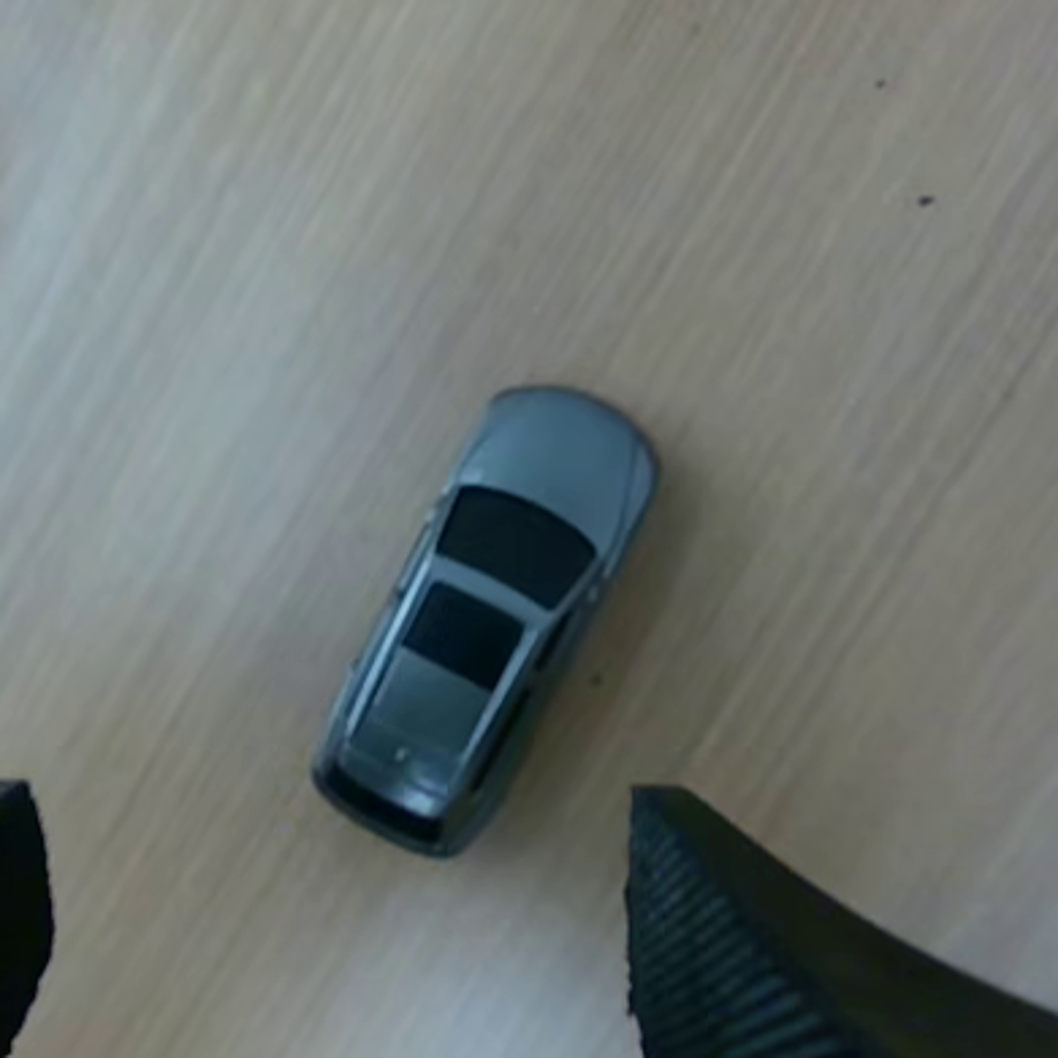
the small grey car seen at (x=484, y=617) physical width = 2.5cm
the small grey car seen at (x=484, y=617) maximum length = 6.4cm
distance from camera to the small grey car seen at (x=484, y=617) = 13.4cm
